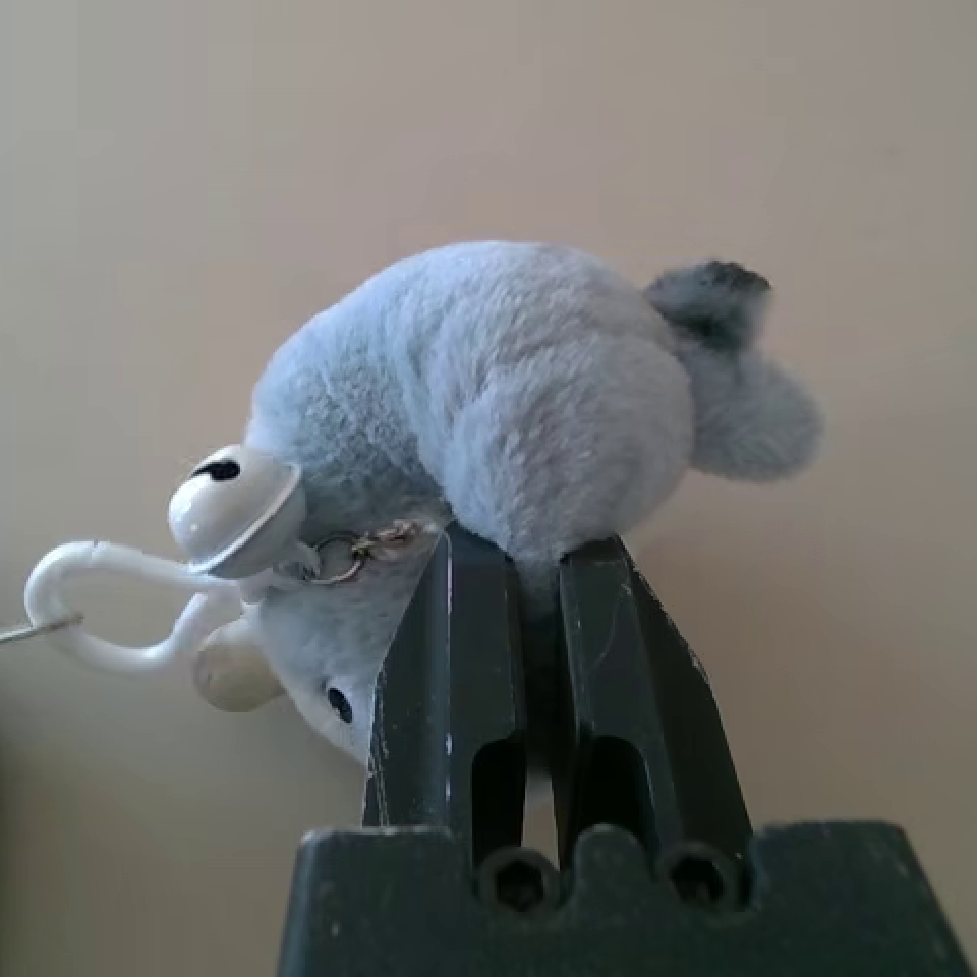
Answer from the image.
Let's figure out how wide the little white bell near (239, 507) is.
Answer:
approximately 0.021 m
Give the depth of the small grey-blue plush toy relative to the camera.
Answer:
approximately 0.114 m
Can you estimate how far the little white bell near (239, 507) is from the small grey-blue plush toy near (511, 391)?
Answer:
approximately 0.045 m
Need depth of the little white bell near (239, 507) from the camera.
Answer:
approximately 0.122 m
